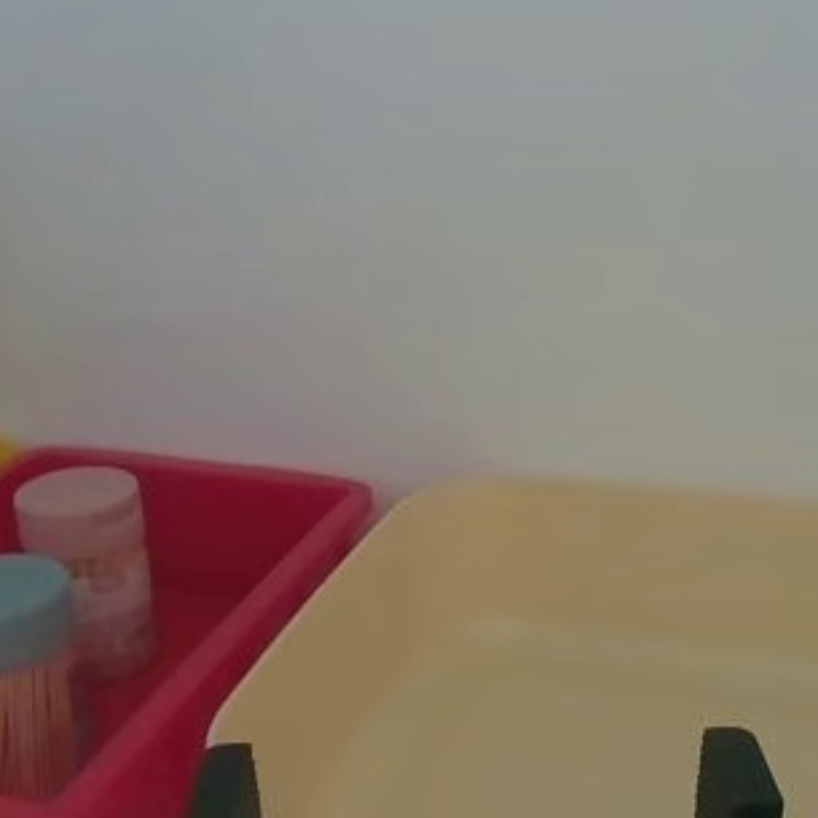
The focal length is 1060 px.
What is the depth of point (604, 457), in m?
0.449
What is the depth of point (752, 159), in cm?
38.5
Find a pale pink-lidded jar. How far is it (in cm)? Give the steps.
Position in the image: (76, 513)
Edges: (73, 468), (99, 675)
Apparent size = √((99 − 73)² + (675 − 468)²) = 209 px
Physical size ≈ 8.7 cm
Depth = focal length × physical size ÷ apparent size = 1060 × 8.7 ÷ 209 = 44.1 cm
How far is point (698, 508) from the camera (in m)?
0.435
